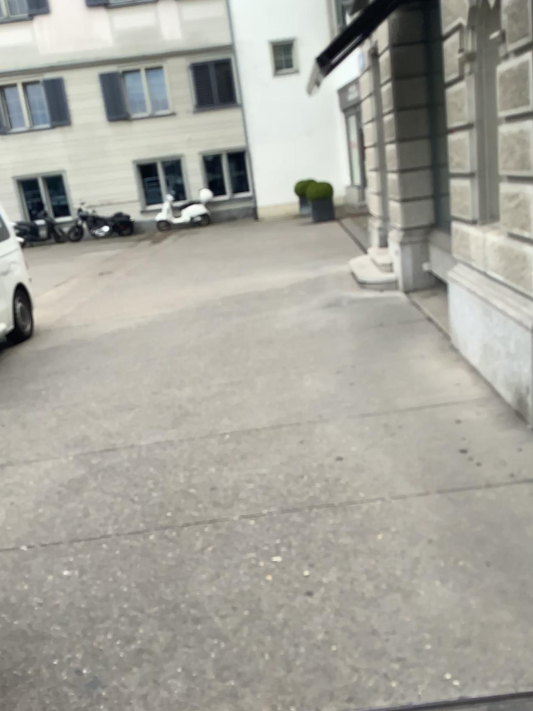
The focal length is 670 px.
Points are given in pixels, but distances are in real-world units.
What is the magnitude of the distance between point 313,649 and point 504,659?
2.13 ft

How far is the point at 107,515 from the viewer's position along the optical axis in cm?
360

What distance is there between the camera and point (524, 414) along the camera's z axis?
3856 millimetres

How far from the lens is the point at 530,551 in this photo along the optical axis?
8.89 feet

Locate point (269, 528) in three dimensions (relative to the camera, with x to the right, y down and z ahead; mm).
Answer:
(15, 836, 3207)

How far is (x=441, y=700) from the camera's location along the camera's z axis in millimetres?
2047

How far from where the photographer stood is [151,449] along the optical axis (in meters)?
4.43

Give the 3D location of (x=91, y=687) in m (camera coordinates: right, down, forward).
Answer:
(-0.62, 1.18, 2.36)

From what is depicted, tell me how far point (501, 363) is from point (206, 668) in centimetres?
275

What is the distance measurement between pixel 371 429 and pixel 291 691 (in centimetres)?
218

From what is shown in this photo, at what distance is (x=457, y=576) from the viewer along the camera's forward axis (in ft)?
8.62

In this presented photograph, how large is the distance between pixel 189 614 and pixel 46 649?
22.2 inches

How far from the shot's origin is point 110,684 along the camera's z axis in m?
2.36

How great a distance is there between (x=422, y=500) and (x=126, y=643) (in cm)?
153

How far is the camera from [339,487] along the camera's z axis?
3512 mm

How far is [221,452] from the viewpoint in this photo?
420 centimetres

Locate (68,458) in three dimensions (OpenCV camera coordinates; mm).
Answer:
(-1327, 694, 4491)

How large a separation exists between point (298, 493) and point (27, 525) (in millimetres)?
1479
